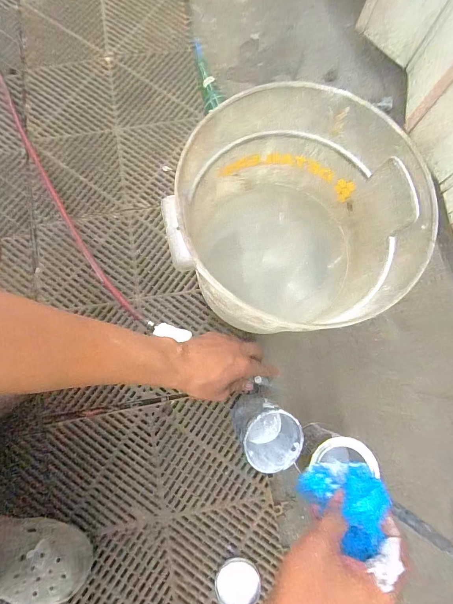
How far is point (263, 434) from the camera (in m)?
0.419
